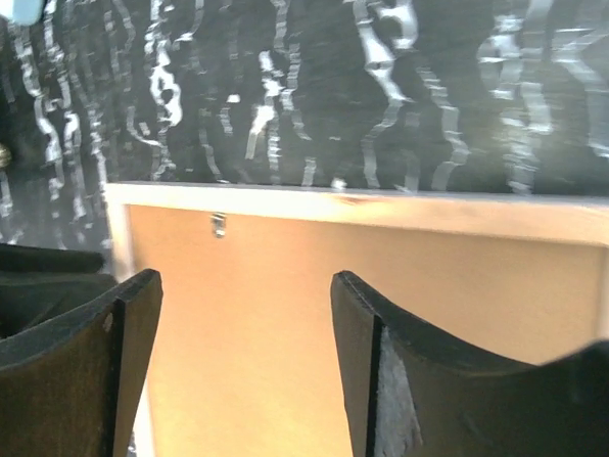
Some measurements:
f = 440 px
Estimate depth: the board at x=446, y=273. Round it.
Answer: ~22 cm
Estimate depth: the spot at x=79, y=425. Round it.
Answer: ~8 cm
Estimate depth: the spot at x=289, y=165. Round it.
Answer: ~27 cm
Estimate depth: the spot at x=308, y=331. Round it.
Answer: ~27 cm
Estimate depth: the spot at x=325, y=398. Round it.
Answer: ~28 cm
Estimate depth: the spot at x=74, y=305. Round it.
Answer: ~29 cm
